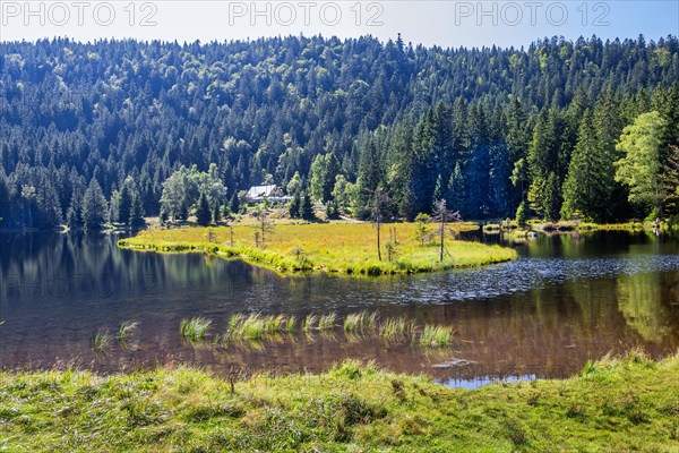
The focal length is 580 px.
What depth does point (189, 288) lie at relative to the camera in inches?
1671

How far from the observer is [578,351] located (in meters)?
22.1

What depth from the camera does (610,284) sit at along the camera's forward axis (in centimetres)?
3659

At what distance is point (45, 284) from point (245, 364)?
31789mm

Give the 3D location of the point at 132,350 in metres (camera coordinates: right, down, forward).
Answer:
(-8.84, 5.30, 24.86)

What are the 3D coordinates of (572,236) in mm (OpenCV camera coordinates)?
(29769, 1231, 74375)

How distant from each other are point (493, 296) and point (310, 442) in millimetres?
25629

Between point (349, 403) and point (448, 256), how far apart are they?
39.5m

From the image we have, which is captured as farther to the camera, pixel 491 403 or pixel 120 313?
pixel 120 313

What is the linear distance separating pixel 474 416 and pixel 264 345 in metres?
14.1

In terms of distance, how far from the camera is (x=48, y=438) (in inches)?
420

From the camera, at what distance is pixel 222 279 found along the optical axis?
153ft

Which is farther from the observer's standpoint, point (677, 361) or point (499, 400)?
point (677, 361)

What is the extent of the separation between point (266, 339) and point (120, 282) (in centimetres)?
2563

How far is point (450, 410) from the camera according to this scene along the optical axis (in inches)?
502

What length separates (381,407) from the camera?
1262 cm

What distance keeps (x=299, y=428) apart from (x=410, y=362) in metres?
10.5

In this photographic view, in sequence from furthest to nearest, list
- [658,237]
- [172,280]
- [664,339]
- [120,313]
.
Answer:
1. [658,237]
2. [172,280]
3. [120,313]
4. [664,339]

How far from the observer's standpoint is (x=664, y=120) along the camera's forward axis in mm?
76875

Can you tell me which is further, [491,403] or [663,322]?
[663,322]

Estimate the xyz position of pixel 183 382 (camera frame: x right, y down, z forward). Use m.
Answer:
(-3.89, 3.89, 14.51)

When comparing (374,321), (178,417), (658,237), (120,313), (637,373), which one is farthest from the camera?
(658,237)

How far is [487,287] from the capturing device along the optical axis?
37.9 meters
